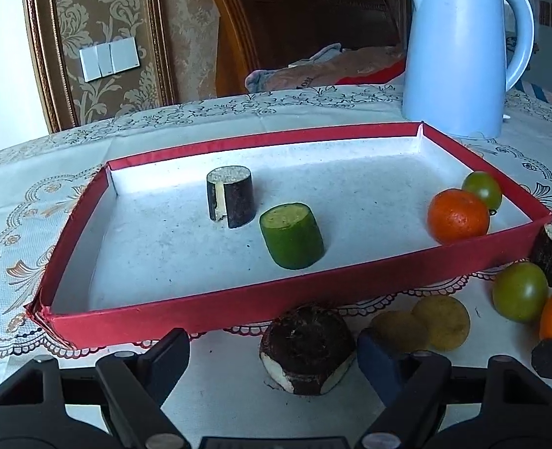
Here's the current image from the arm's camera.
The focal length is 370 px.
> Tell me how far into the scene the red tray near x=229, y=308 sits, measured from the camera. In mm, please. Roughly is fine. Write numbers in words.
one hundred seventy-two millimetres
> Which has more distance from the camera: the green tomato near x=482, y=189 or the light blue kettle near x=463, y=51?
the light blue kettle
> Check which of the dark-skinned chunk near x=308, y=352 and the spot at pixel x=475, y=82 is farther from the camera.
the spot at pixel x=475, y=82
